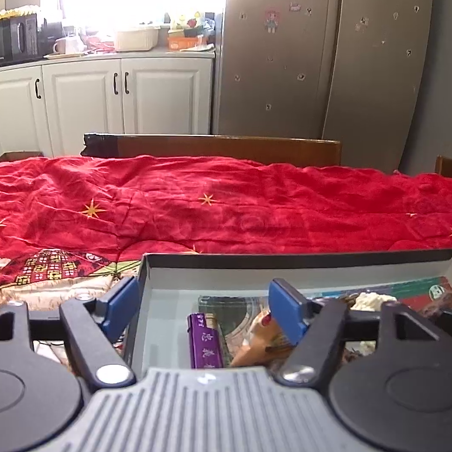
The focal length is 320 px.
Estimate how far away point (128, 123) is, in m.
1.59
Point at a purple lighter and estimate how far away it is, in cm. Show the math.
Position in the image: (205, 344)
Opposite edges: (189, 341), (219, 339)
Size in the image = sqrt((219 - 189)**2 + (341 - 339)**2) = 30 px
Actual size ~ 2.0 cm
Depth = focal length * actual size / size in the image = 320 * 2.0 / 30 = 21.3 cm
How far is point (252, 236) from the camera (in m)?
0.33
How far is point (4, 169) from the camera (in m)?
0.41
